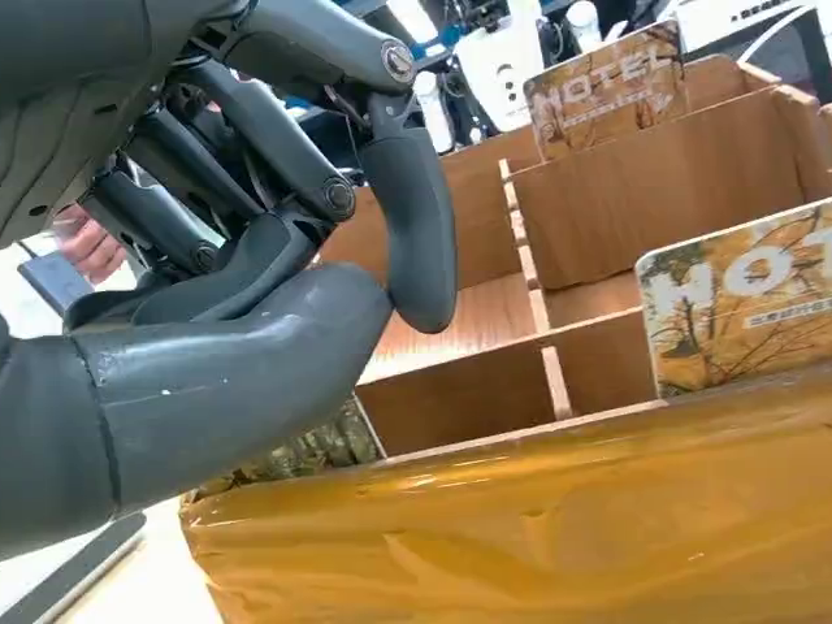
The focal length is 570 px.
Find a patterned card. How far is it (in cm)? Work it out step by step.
Pixel: (611, 91)
Edge pixels: (596, 51), (624, 133)
Size in the image = √((624 - 596)² + (133 - 51)²) = 87 px
Physical size ≈ 3.2 cm
Depth = focal length × physical size / size in the image = 570 × 3.2 / 87 = 21.0 cm
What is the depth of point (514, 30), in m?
1.925
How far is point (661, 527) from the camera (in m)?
0.112
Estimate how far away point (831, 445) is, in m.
0.100
